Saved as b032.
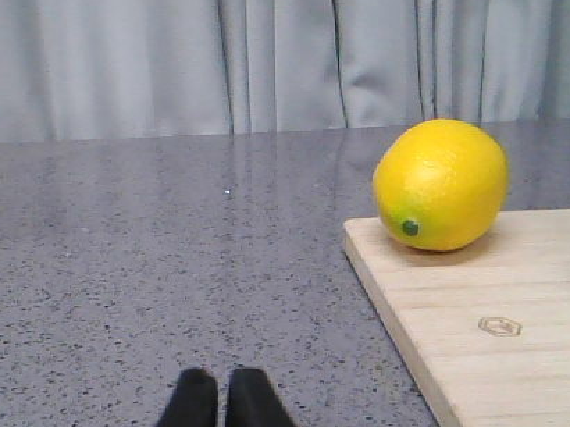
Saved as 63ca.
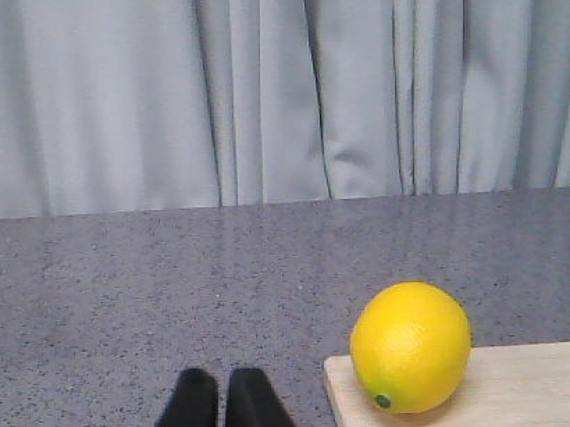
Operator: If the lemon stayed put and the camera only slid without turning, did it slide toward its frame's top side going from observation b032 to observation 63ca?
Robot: yes
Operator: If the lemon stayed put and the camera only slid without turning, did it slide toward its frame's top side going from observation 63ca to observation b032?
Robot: no
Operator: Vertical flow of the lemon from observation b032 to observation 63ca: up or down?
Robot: down
